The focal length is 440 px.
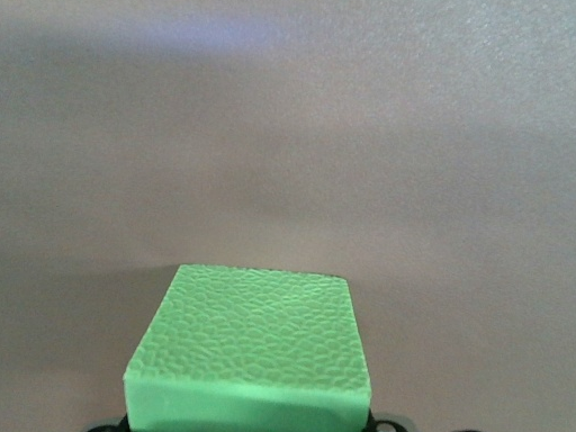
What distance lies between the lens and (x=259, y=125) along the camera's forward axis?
0.463 feet

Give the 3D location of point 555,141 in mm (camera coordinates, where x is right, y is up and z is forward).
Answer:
(87, 24, 143)

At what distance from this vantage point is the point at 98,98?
0.137m

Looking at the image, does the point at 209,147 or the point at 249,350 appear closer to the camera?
the point at 249,350

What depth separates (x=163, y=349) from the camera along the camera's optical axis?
11.4cm

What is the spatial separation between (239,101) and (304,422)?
95mm

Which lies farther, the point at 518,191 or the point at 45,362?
the point at 45,362

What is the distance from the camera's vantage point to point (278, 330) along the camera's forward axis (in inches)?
5.00

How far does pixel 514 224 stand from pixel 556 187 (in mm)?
18

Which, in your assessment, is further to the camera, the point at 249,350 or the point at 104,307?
the point at 104,307

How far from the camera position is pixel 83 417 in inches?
7.27

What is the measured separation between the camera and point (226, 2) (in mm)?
128

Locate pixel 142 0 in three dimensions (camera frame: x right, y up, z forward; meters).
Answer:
(-0.043, 0.063, 0.127)

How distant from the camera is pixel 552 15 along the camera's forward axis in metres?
0.129

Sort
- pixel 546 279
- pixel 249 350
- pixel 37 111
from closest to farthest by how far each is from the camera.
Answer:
pixel 249 350
pixel 37 111
pixel 546 279

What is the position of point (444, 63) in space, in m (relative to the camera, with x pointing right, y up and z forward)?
(0.048, 0.047, 0.134)

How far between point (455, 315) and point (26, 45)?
6.82 inches

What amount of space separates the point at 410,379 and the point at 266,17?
147 millimetres

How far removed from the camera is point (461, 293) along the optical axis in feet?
0.536

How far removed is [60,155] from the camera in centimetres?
14.4

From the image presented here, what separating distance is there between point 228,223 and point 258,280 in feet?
0.074

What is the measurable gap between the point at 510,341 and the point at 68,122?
0.181 meters

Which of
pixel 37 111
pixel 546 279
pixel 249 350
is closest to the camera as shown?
pixel 249 350
